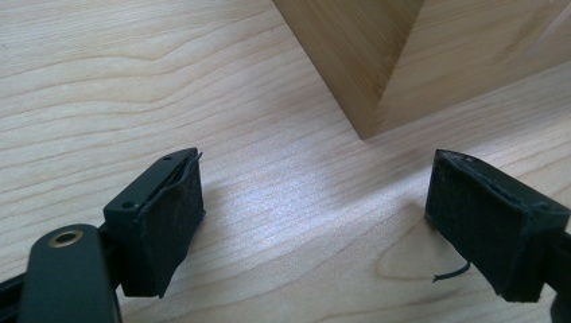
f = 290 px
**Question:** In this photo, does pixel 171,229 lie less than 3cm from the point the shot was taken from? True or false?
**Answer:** false

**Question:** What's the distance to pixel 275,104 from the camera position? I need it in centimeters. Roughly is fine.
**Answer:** 12cm

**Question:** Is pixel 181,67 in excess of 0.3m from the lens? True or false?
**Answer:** false

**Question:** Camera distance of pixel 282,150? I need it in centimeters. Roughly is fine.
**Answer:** 11cm

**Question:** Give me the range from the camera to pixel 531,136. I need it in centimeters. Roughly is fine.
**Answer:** 11cm

